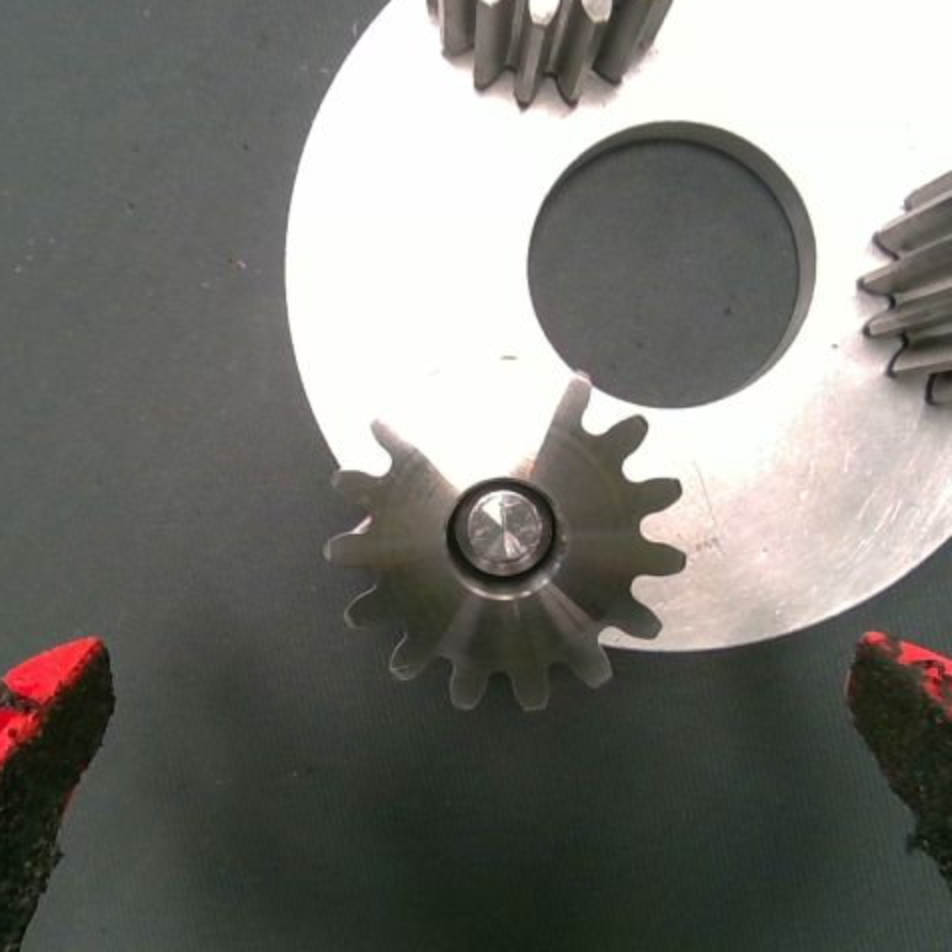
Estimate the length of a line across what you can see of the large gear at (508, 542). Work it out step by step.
Actual span: about 4.4 cm
Edges: (476, 407), (546, 701)
Apparent span = sqrt((546 - 476)^2 + (701 - 407)^2) = 302 px
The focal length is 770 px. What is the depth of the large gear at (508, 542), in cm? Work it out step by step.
Distance = focal length * actual span / apparent span = 770 * 4.4 / 302 = 11.2 cm
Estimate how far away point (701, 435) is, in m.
0.141
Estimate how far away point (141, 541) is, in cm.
15.3
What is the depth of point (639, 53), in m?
0.137
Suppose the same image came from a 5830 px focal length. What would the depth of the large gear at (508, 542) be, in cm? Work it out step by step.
Distance = focal length * actual span / apparent span = 5830 * 4.4 / 302 = 84.9 cm
